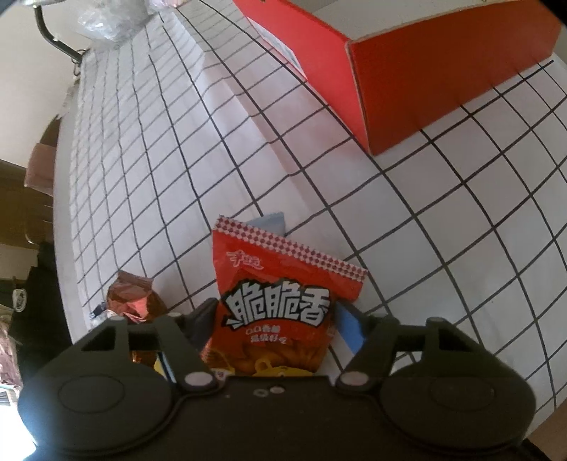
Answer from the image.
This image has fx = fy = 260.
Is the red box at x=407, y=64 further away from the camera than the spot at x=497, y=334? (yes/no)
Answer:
no
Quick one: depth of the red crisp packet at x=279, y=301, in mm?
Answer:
125 mm
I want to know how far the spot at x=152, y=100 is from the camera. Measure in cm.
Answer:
29.8 cm
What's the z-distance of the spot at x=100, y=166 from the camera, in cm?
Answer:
32.8 cm
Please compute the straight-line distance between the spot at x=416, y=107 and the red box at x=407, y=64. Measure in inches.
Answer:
1.8 in
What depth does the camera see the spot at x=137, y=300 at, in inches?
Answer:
6.9 in
